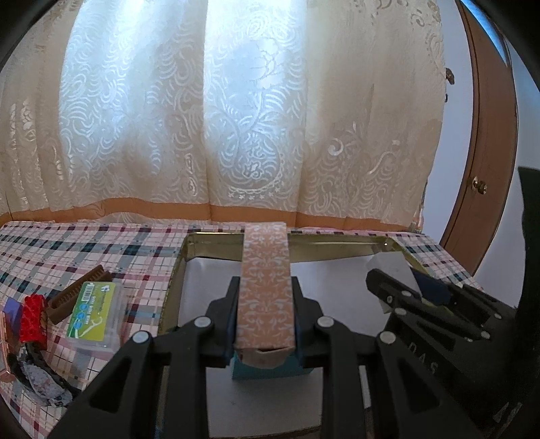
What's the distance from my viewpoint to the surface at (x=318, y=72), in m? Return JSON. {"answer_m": 0.242}
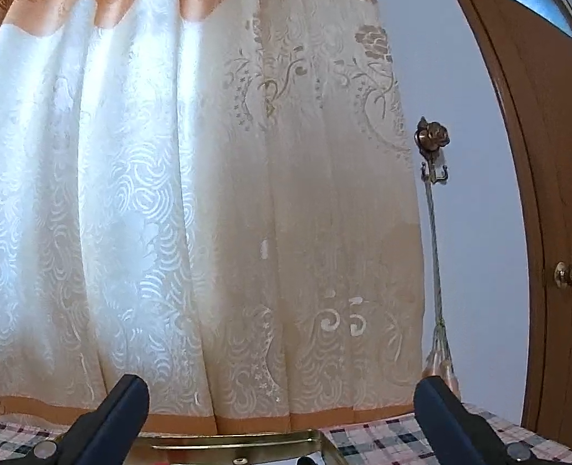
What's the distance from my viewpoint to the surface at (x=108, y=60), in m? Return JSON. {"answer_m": 0.445}
